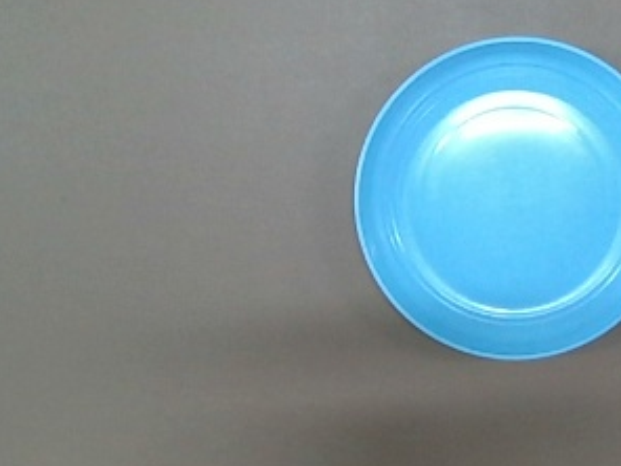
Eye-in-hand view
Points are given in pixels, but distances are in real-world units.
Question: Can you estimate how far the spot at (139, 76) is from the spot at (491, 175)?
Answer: Just about 231 millimeters.

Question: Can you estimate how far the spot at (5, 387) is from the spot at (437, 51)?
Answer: Just about 360 millimeters.

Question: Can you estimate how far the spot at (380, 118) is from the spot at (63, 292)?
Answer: Just about 239 millimeters.

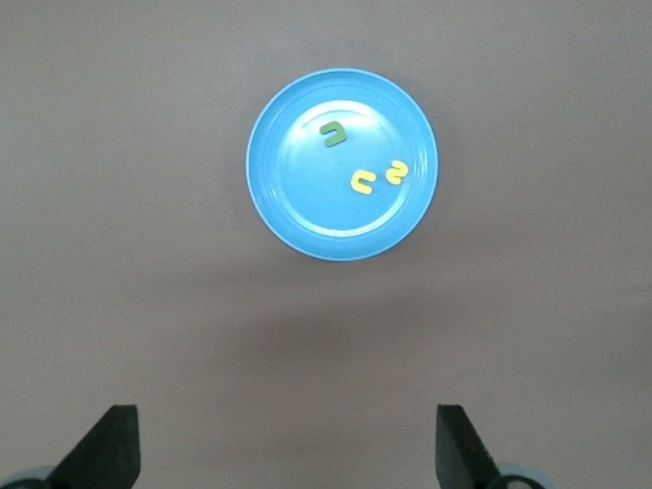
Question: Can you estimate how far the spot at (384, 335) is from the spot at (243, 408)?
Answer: Just about 185 millimeters.

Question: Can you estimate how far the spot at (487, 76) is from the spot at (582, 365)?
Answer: Just about 344 millimeters.

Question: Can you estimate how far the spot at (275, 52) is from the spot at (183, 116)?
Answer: Just about 119 millimeters.

